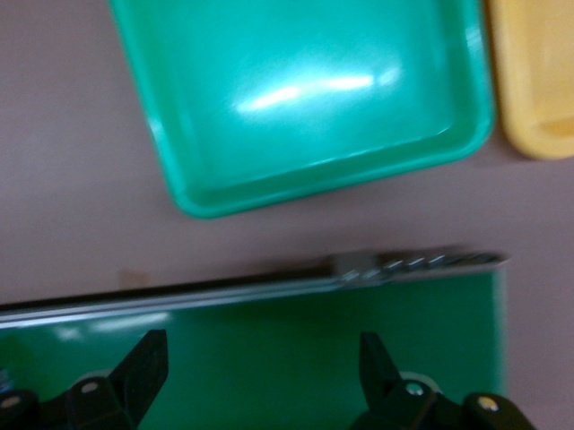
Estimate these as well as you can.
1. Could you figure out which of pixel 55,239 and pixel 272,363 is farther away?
pixel 55,239
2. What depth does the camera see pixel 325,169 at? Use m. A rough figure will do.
0.28 meters
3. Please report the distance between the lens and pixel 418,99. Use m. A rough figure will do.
0.27 meters
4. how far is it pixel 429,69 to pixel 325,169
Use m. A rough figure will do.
0.11 meters
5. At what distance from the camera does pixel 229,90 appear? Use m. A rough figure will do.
0.28 meters
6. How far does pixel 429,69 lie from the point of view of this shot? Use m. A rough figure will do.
0.27 meters
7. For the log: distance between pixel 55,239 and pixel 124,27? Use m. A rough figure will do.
0.20 meters
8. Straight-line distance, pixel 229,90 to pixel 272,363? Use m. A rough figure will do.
0.22 meters
